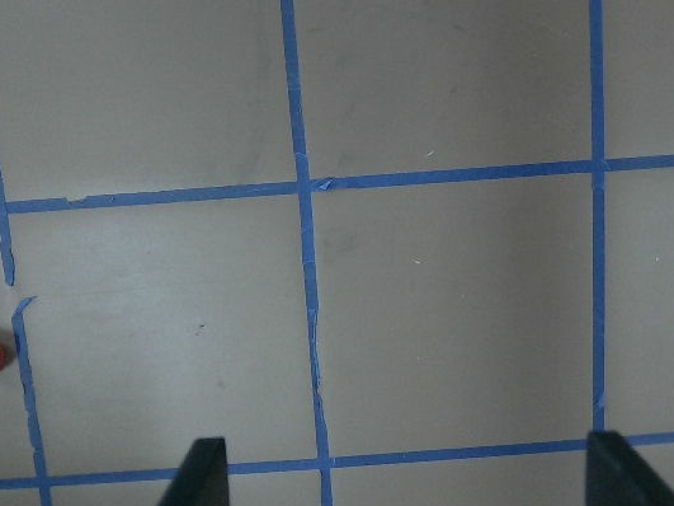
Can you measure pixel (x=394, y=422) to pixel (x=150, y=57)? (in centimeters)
35.5 cm.
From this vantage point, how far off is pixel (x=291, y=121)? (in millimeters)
461 mm.
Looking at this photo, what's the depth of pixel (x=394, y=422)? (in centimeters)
50.4 cm.
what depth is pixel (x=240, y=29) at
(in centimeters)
45.0 cm.
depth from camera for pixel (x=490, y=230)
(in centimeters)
47.3 cm.
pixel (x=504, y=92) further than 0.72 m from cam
No.
